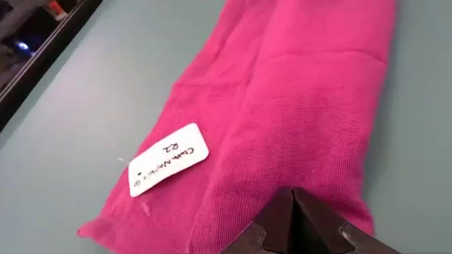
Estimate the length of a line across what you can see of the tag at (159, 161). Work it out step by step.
Actual size: about 5.1 cm
Edges: (129, 178), (202, 138)
Size in pixels = sqrt((202 - 129)^2 + (178 - 138)^2) = 83 px
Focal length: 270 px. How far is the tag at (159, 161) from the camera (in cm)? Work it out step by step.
Distance = focal length * actual size / size in pixels = 270 * 5.1 / 83 = 16.6 cm
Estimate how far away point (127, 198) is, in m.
0.157
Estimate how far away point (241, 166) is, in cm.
12.5
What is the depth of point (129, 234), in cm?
14.5
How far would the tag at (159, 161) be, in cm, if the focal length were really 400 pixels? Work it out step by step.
Distance = focal length * actual size / size in pixels = 400 * 5.1 / 83 = 24.6 cm
